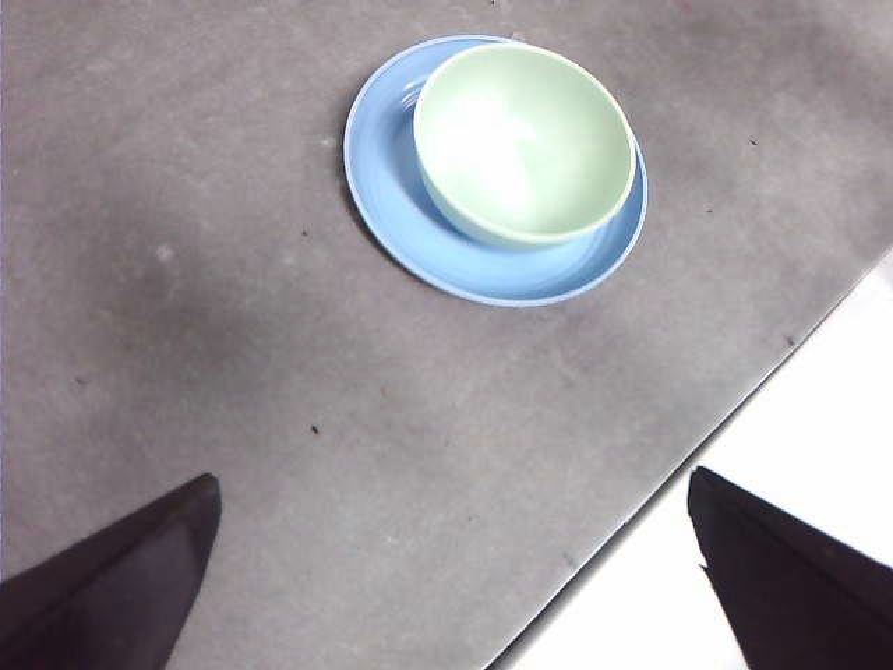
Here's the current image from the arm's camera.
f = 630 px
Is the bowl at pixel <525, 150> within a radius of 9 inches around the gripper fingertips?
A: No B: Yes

A: No

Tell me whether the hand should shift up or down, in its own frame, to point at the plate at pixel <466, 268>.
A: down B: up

A: down

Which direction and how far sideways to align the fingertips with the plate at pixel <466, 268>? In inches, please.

0.2 inches to the right

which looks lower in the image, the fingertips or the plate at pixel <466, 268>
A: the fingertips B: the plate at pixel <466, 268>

A: the fingertips

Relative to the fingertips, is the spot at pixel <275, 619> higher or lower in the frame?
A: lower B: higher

A: lower

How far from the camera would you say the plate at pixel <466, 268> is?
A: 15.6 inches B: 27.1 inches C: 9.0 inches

A: 15.6 inches

